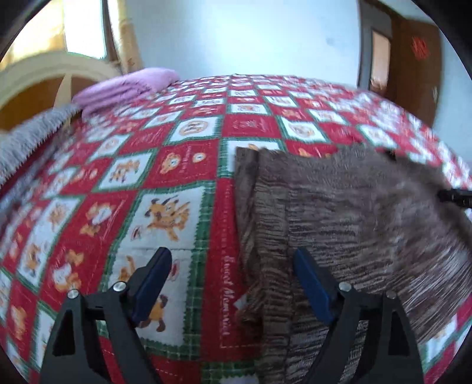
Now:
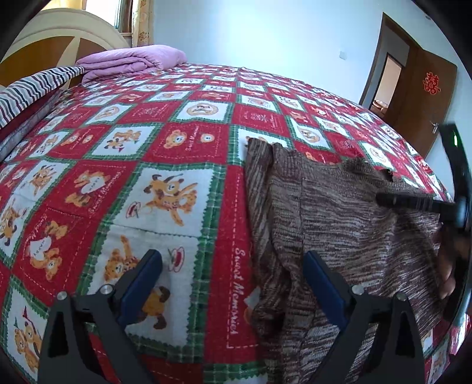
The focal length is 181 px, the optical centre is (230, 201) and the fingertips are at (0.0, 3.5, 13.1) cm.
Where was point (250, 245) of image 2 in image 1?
[238, 252]
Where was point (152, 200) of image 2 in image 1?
[152, 222]
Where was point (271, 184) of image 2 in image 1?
[256, 191]
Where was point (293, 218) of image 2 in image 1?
[277, 221]
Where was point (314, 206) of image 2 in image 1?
[301, 206]
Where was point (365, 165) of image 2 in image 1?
[364, 149]
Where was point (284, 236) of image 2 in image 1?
[268, 240]
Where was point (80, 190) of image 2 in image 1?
[91, 221]
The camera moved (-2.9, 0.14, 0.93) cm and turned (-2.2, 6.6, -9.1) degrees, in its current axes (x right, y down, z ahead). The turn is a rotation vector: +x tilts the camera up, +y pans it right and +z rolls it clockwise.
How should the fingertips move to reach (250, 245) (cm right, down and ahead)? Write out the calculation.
In image 1: (238, 252)
Lens distortion: small
Without the rotation = (238, 252) rotated by (2.2, -6.6, 9.1) degrees = (210, 244)
Parallax in x = 210 − 250 = -40 px
Pixels from centre = 210 − 230 = -20 px
Depth = (focal length × move right − pixels from centre × move ahead) ÷ parallax = (181 × (-2.9) − (-20) × 0.93) ÷ (-40) = (-524.9 − (-18.6)) ÷ (-40) = -506.3 ÷ (-40) = 12.7 cm
Right of the camera = (x − centre x) × depth ÷ focal length = (250 − 230) × 12.7 ÷ 181 = 1.4 cm
Down from the camera = (y − centre y) × depth ÷ focal length = (245 − 201) × 12.7 ÷ 181 = 3.1 cm
From the fingertips = (right, down, depth) − fingertips = (1.4, 3.1, 12.7) − (0.0, 3.5, 13.1) = (1.4, -0.4, -0.4) cm
Between the fingers? yes
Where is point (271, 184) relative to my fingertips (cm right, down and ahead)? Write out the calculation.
In image 1: (256, 191)
Lens distortion: small
Without the rotation = (256, 191) rotated by (2.2, -6.6, 9.1) degrees = (237, 187)
Parallax in x = 237 − 271 = -34 px
Pixels from centre = 237 − 230 = 7 px
Depth = (focal length × move right − pixels from centre × move ahead) ÷ parallax = (181 × (-2.9) − 7 × 0.93) ÷ (-34) = (-524.9 − 6.51) ÷ (-34) = -531.41 ÷ (-34) = 15.6 cm
Right of the camera = (x − centre x) × depth ÷ focal length = (271 − 230) × 15.6 ÷ 181 = 3.5 cm
Down from the camera = (y − centre y) × depth ÷ focal length = (184 − 201) × 15.6 ÷ 181 = -1.5 cm
From the fingertips = (right, down, depth) − fingertips = (3.5, -1.5, 15.6) − (0.0, 3.5, 13.1) = (3.5, -5.0, 2.5) cm
Between the fingers? no
